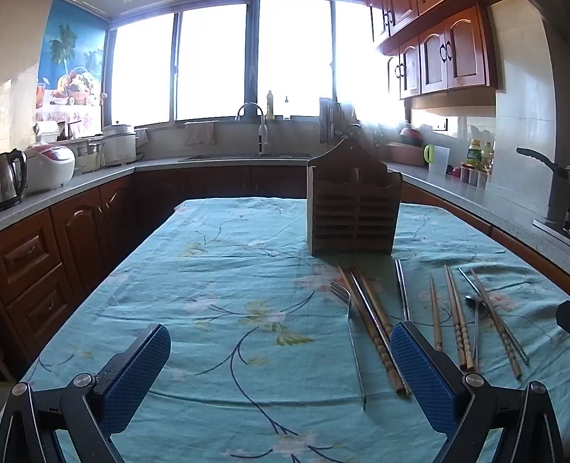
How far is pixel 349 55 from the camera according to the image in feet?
5.952

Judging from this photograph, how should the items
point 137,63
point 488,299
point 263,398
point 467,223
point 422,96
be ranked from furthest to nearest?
1. point 137,63
2. point 422,96
3. point 467,223
4. point 488,299
5. point 263,398

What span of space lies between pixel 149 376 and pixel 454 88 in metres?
1.441

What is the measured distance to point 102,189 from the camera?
3.508ft

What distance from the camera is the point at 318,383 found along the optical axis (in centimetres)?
18.7

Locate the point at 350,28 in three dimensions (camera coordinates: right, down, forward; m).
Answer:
(0.552, -1.716, 1.723)

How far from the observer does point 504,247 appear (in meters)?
0.465

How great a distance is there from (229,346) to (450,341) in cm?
22.2

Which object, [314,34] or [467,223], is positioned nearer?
[467,223]

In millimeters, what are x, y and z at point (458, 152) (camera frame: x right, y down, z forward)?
(1070, -501, 1349)

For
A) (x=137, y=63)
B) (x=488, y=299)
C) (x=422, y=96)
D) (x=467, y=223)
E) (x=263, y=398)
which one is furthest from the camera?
(x=137, y=63)

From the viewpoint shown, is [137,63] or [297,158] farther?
[137,63]

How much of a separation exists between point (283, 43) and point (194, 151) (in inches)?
45.20

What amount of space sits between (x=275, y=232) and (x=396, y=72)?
1747 mm

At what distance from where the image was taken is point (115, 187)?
3.921 feet

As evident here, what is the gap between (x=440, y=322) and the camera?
25.2 cm

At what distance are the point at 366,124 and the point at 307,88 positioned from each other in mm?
588

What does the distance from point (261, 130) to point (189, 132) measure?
1.830 feet

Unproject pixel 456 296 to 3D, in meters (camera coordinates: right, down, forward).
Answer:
(0.227, 0.082, 0.294)

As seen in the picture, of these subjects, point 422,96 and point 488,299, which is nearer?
point 488,299

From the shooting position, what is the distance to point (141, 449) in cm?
11.3

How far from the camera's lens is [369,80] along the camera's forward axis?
1.870 metres

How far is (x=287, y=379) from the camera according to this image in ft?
0.628
